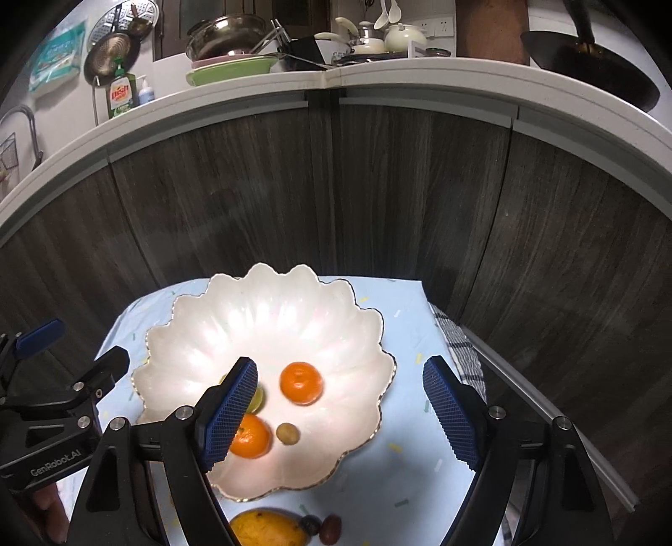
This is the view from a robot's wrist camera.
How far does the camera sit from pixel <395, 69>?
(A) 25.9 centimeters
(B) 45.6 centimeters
(A) 25.9 centimeters
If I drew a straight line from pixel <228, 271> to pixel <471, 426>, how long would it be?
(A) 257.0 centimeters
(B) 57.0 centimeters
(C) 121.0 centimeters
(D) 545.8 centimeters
(B) 57.0 centimeters
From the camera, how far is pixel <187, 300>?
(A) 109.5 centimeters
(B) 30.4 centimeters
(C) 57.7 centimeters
(B) 30.4 centimeters
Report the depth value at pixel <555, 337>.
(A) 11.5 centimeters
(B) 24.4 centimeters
(B) 24.4 centimeters
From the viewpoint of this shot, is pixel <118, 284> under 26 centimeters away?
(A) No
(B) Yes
(A) No
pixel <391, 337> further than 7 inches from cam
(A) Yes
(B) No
(A) Yes
